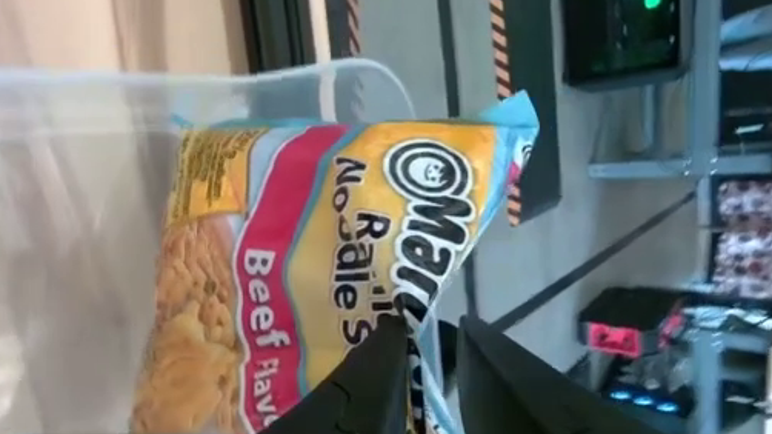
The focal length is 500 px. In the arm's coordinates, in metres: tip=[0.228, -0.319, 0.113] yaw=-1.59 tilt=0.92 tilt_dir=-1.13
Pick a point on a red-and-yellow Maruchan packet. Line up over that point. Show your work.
Red-and-yellow Maruchan packet: at (329, 214)
Going straight down, the gripper lands at: (432, 340)
Error right in the image ~ -0.006 m
Error up in the image ~ 0.029 m
Image right, in the arm's axes = (cos(yaw), sin(yaw)) = (cos(-1.59), sin(-1.59)) = (-0.019, -1.000)
Image up, in the arm's axes = (-sin(yaw), cos(yaw)) = (1.000, -0.019)
Move = error right * image right + error up * image up = -0.006 * (-0.019, -1.000) + 0.029 * (1.000, -0.019) = (0.029, 0.005) m
New position = tip + move = (0.228, -0.319) + (0.029, 0.005) = (0.257, -0.314) m
Distance to move = sqrt(0.029**2 + 0.005**2) = 0.029 m
Lined up already (within 0.02 m)? 0.029 >= 0.02, so no
